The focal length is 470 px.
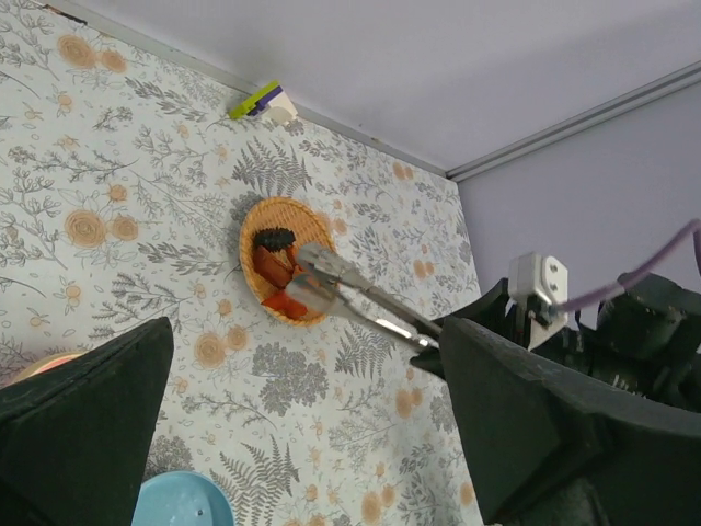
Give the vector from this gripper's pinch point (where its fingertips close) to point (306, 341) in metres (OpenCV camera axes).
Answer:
(-0.048, 0.086, 0.487)

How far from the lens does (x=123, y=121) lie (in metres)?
0.509

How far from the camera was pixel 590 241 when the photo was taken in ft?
3.213

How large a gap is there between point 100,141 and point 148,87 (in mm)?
109

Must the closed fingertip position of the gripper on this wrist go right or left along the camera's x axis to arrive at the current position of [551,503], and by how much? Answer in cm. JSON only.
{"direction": "right", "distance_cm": 4.9}

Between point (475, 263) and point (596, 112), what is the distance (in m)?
0.391

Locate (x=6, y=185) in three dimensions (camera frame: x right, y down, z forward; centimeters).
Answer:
(-31.1, -7.0, 39.9)

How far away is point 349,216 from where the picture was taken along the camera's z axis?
787 mm

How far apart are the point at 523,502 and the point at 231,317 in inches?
19.25

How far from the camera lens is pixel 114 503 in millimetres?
100

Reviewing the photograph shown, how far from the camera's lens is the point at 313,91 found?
0.756m

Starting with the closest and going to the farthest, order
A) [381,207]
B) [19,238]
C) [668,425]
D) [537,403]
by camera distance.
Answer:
[668,425]
[537,403]
[19,238]
[381,207]

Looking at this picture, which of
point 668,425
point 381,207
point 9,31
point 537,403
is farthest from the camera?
point 381,207

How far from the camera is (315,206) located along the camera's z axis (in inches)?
28.61

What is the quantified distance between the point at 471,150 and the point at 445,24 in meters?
0.436

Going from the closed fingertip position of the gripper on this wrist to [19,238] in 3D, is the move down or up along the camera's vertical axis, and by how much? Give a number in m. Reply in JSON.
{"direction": "up", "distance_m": 0.042}

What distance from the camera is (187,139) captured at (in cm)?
57.2

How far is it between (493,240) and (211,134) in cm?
73.1

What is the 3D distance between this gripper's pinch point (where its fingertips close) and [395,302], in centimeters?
36.3

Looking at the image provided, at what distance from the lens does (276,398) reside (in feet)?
1.869

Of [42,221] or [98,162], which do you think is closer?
[42,221]

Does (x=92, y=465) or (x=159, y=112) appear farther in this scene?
(x=159, y=112)

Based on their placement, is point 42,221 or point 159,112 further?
point 159,112

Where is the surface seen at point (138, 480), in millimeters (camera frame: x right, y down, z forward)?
(-54, 56, 116)

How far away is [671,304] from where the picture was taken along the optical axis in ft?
1.297

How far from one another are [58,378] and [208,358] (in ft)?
1.461

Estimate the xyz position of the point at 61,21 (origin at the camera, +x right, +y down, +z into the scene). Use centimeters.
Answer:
(-31.3, -26.2, 48.5)
